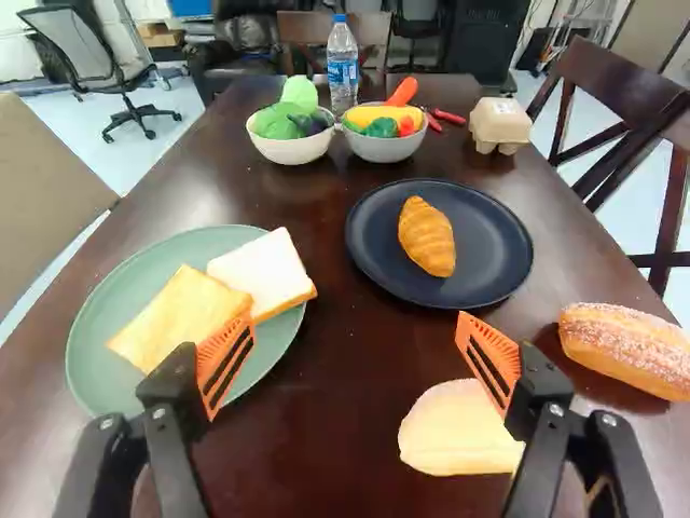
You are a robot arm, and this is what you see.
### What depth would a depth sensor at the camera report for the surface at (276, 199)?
443mm

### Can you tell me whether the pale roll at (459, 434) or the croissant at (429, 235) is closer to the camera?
the pale roll

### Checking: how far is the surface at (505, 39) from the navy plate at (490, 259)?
3058mm

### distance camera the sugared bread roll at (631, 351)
220mm

